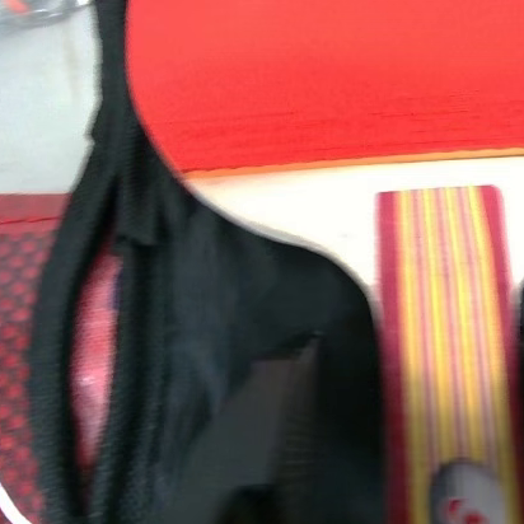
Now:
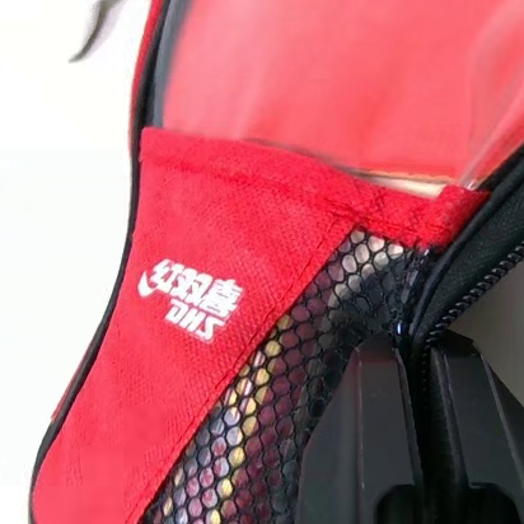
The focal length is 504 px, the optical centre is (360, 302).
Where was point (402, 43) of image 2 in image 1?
[490, 42]
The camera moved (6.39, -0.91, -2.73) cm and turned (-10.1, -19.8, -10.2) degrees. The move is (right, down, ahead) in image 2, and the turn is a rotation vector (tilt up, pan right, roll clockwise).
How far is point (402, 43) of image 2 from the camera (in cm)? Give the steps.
In image 1: (490, 42)
Lens distortion: small
Without the rotation = (490, 42) rotated by (10.1, 19.8, 10.2) degrees = (812, -99)
Disparity in x = 812 - 402 = 410 px
Pixels from centre = 812 - 360 = 452 px
Depth = (focal length * move right - pixels from centre * move ahead) / disparity = (504 * 6.39 - 452 * (-2.73)) / 410 = (3220.56 - (-1233.96)) / 410 = 4454.52 / 410 = 10.9 cm
